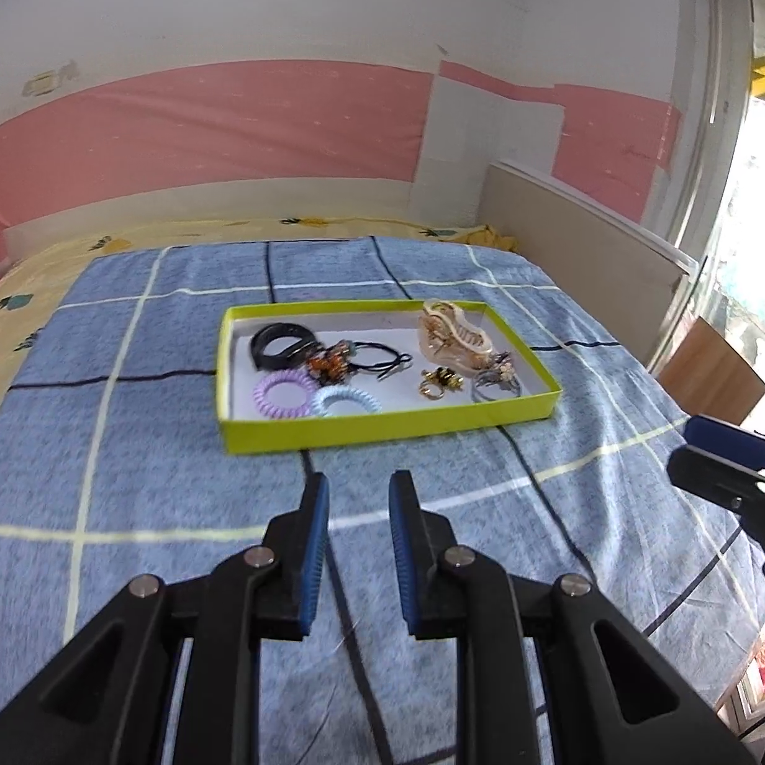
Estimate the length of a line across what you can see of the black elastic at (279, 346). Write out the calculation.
Physical span ≈ 5.9 cm
Opposite edges: (250, 350), (317, 341)
Apparent span = √((317 − 250)² + (350 − 341)²) = 68 px
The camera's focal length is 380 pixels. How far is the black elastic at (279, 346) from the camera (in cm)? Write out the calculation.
Distance from the camera = focal length × physical span / apparent span = 380 × 5.9 / 68 = 33.0 cm
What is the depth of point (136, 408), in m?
0.272
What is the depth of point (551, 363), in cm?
39.2
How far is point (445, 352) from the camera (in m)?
0.346
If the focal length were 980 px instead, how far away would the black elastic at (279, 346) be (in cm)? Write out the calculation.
Distance from the camera = focal length × physical span / apparent span = 980 × 5.9 / 68 = 85.0 cm
